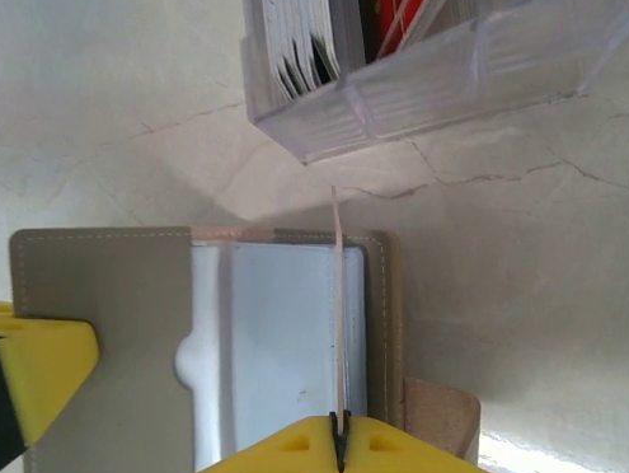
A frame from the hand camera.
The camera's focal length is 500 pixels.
Input: Between the point at 189,5 and the point at 597,341, which is at greater depth? Reply in plain English.
Output: The point at 189,5 is the farther one.
Input: Tell me how far into the scene the point at 70,41 sits, measured from the camera. Reply in plain English.
Output: Roughly 25.7 cm from the viewpoint.
Input: Is the point at 411,220 in excess of 30 cm from the lens? (Y/N)
Output: N.
